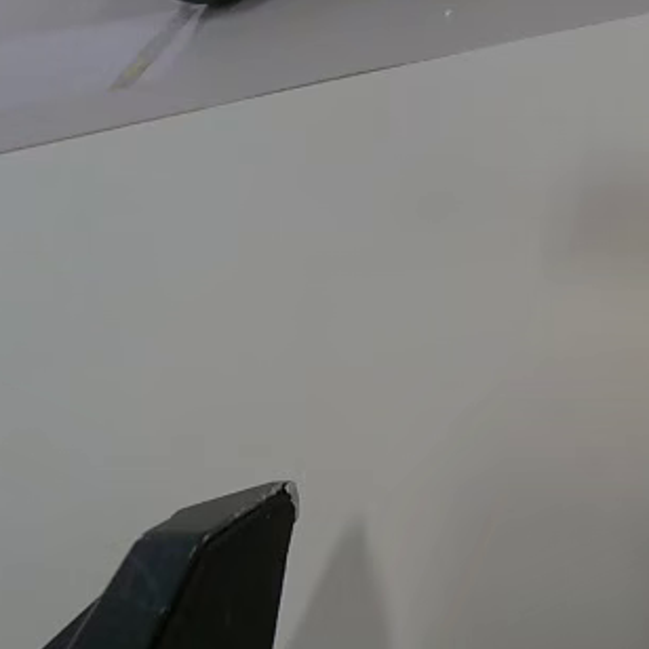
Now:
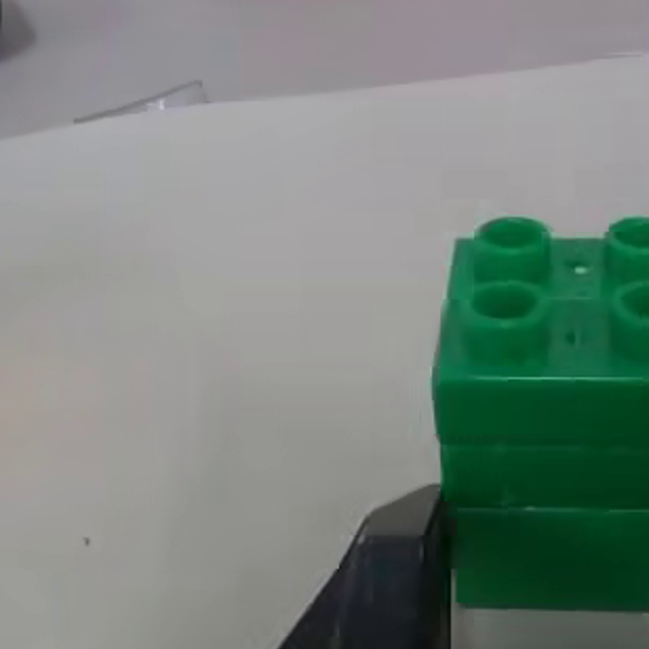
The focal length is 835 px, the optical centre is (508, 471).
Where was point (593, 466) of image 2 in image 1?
moved
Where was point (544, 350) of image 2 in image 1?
moved
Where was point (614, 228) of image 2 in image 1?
moved
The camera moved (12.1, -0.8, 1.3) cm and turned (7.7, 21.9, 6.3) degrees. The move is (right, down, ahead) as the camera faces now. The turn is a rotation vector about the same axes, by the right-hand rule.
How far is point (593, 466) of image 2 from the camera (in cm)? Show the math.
In image 1: it moved, so can't triangulate
Depth: about 9.3 cm
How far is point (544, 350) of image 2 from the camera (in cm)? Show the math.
In image 1: it moved, so can't triangulate
Depth: about 9.0 cm
